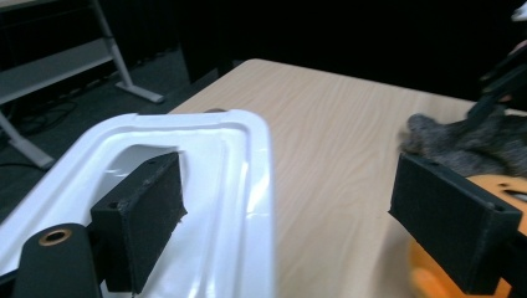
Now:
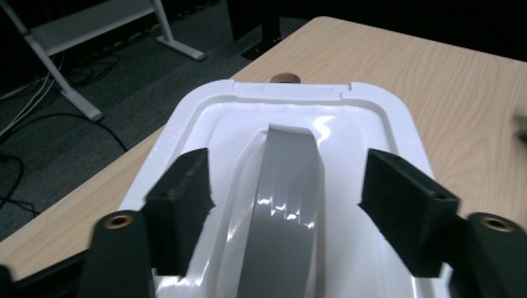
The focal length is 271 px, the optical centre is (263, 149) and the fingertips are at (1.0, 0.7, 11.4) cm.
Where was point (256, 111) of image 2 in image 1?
[150, 137]
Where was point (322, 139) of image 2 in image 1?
[199, 156]
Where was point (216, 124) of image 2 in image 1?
[115, 150]
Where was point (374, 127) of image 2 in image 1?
[240, 143]
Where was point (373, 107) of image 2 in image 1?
[242, 128]
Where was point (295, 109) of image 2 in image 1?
[181, 134]
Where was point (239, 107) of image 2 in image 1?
[136, 135]
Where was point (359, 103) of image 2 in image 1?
[233, 125]
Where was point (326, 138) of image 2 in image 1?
[202, 154]
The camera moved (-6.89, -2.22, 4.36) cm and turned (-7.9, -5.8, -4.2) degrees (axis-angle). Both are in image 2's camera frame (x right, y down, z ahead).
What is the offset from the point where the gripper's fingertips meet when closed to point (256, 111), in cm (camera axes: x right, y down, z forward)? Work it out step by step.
Match in image 1: (150, 137)
Lens distortion: small
Corrected for the turn = (150, 137) rotated by (7.9, 5.8, 4.2) degrees = (182, 93)
Parallax in x = 182 − 256 = -74 px
Pixels from centre = 182 − 263 = -81 px
Depth = (focal length × move right − pixels from centre × move ahead) / parallax = (271 × (-6.89) − (-81) × 4.36) / (-74) = (-1867.19 − (-353.16)) / (-74) = -1514.03 / (-74) = 20.5 cm
Right of the camera = (x − centre x) × depth / focal length = (256 − 263) × 20.5 / 271 = -0.5 cm
Down from the camera = (y − centre y) × depth / focal length = (111 − 149) × 20.5 / 271 = -2.9 cm
Offset = (right, down, depth) − fingertips = (-0.5, -2.9, 20.5) − (1.0, 0.7, 11.4) = (-1.5, -3.6, 9.1) cm
Between the fingers? no
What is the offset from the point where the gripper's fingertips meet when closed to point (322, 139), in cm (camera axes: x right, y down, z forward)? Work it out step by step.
Match in image 1: (199, 156)
Lens distortion: small
Corrected for the turn = (199, 156) rotated by (7.9, 5.8, 4.2) degrees = (228, 115)
Parallax in x = 228 − 322 = -94 px
Pixels from centre = 228 − 263 = -35 px
Depth = (focal length × move right − pixels from centre × move ahead) / parallax = (271 × (-6.89) − (-35) × 4.36) / (-94) = (-1867.19 − (-152.6)) / (-94) = -1714.59 / (-94) = 18.2 cm
Right of the camera = (x − centre x) × depth / focal length = (322 − 263) × 18.2 / 271 = 4.0 cm
Down from the camera = (y − centre y) × depth / focal length = (139 − 149) × 18.2 / 271 = -0.7 cm
Offset = (right, down, depth) − fingertips = (4.0, -0.7, 18.2) − (1.0, 0.7, 11.4) = (3.0, -1.4, 6.8) cm
Between the fingers? no
